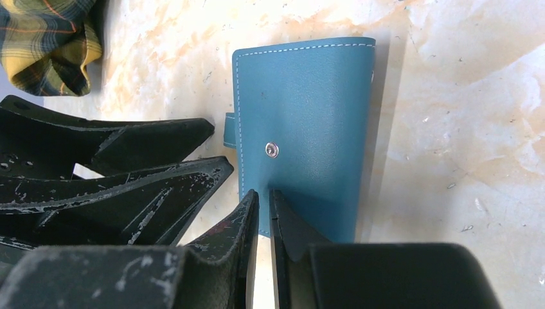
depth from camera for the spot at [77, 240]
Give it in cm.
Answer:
13.6 cm
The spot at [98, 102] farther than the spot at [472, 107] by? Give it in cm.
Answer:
24.8 cm
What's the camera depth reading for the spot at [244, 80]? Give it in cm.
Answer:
14.7 cm
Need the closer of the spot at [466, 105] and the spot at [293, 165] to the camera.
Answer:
the spot at [466, 105]
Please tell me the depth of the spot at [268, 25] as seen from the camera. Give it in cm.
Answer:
16.8 cm
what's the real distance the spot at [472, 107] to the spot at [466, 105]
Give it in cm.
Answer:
0.2 cm
